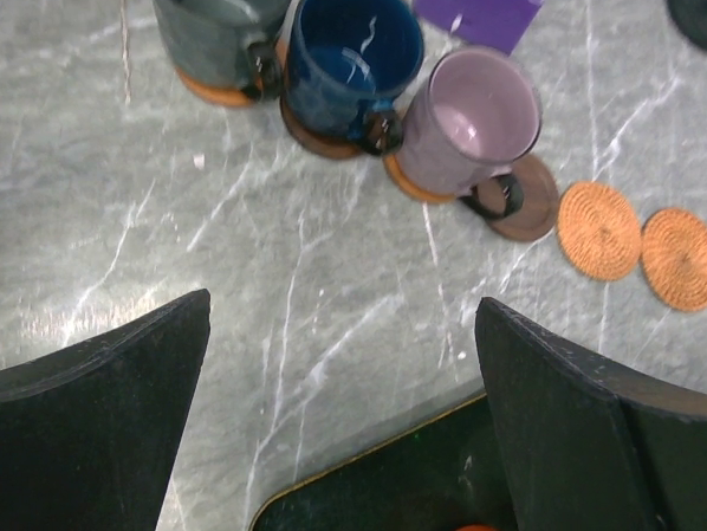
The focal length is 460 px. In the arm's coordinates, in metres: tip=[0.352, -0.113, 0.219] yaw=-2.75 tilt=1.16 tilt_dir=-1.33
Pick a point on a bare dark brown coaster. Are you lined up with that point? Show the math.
Bare dark brown coaster: at (533, 220)
Going straight down, the gripper lands at: (266, 341)
Offset right in the image ≈ 0.230 m
Offset up in the image ≈ 0.113 m
Image right, in the arm's axes = (cos(yaw), sin(yaw)) = (cos(-2.75), sin(-2.75)) = (-0.924, -0.382)
Image up, in the arm's axes = (-sin(yaw), cos(yaw)) = (0.382, -0.924)
Move = offset right · image right + offset up · image up = 0.230 · (-0.924, -0.382) + 0.113 · (0.382, -0.924) = (-0.169, -0.192) m
New position = tip + move = (0.352, -0.113) + (-0.169, -0.192) = (0.183, -0.305) m
Length of the move = √((-0.169)² + (-0.192)²) = 0.256 m
Lined up (within 0.02 m)? 0.256 ≥ 0.02, so no
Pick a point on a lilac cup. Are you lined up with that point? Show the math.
Lilac cup: at (473, 120)
Going straight down, the gripper lands at: (266, 341)
Offset right in the image ≈ 0.159 m
Offset up in the image ≈ 0.188 m
Image right, in the arm's axes = (cos(yaw), sin(yaw)) = (cos(-2.75), sin(-2.75)) = (-0.924, -0.382)
Image up, in the arm's axes = (-sin(yaw), cos(yaw)) = (0.382, -0.924)
Move = offset right · image right + offset up · image up = 0.159 · (-0.924, -0.382) + 0.188 · (0.382, -0.924) = (-0.075, -0.234) m
New position = tip + move = (0.352, -0.113) + (-0.075, -0.234) = (0.277, -0.347) m
Length of the move = √((-0.075)² + (-0.234)²) = 0.246 m
Lined up (within 0.02 m)? 0.246 ≥ 0.02, so no
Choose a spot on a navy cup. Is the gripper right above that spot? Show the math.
Navy cup: at (357, 45)
Going straight down, the gripper lands at: (266, 341)
Offset right in the image ≈ 0.052 m
Offset up in the image ≈ 0.230 m
Image right, in the arm's axes = (cos(yaw), sin(yaw)) = (cos(-2.75), sin(-2.75)) = (-0.924, -0.382)
Image up, in the arm's axes = (-sin(yaw), cos(yaw)) = (0.382, -0.924)
Move = offset right · image right + offset up · image up = 0.052 · (-0.924, -0.382) + 0.230 · (0.382, -0.924) = (0.040, -0.232) m
New position = tip + move = (0.352, -0.113) + (0.040, -0.232) = (0.392, -0.345) m
Length of the move = √(0.040² + (-0.232)²) = 0.235 m
Lined up (within 0.02 m)? 0.235 ≥ 0.02, so no
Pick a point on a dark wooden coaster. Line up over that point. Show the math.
Dark wooden coaster: at (336, 149)
Going straight down, the gripper lands at: (266, 341)
Offset right in the image ≈ 0.045 m
Offset up in the image ≈ 0.153 m
Image right, in the arm's axes = (cos(yaw), sin(yaw)) = (cos(-2.75), sin(-2.75)) = (-0.924, -0.382)
Image up, in the arm's axes = (-sin(yaw), cos(yaw)) = (0.382, -0.924)
Move = offset right · image right + offset up · image up = 0.045 · (-0.924, -0.382) + 0.153 · (0.382, -0.924) = (0.017, -0.159) m
New position = tip + move = (0.352, -0.113) + (0.017, -0.159) = (0.369, -0.272) m
Length of the move = √(0.017² + (-0.159)²) = 0.160 m
Lined up before the move (within 0.02 m)? 0.160 ≥ 0.02, so no
